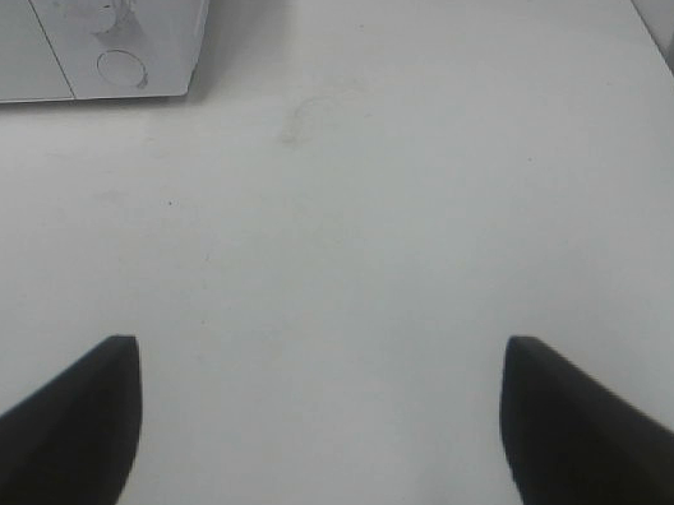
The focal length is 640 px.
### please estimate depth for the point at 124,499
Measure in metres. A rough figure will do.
0.34 metres

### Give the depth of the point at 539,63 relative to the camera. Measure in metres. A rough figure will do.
0.54 metres

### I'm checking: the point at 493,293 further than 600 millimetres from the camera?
No

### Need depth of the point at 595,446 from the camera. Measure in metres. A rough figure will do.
0.09 metres

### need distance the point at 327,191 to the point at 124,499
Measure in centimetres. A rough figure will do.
23 centimetres

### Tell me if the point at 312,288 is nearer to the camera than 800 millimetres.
Yes

